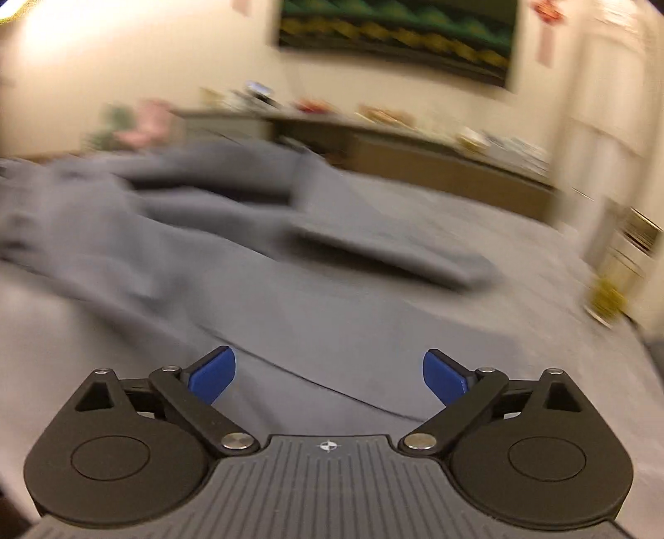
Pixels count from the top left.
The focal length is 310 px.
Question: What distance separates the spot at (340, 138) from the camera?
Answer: Around 1.66 m.

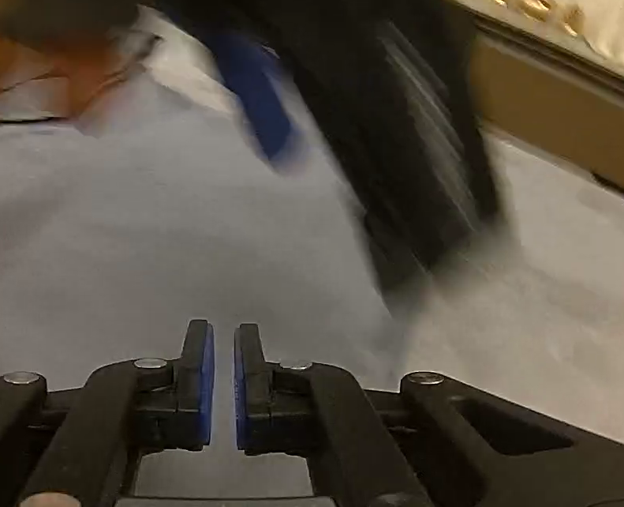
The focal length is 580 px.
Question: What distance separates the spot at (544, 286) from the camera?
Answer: Around 0.37 m.

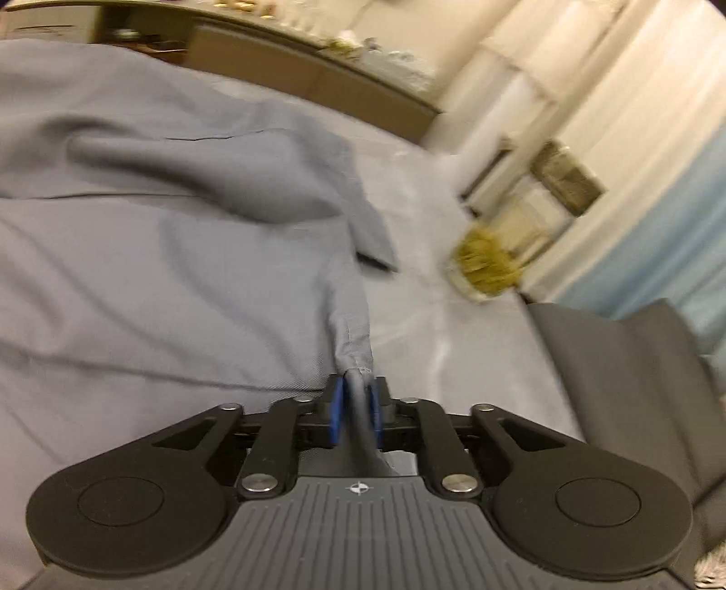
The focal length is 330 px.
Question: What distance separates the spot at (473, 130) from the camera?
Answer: Around 1.32 m.

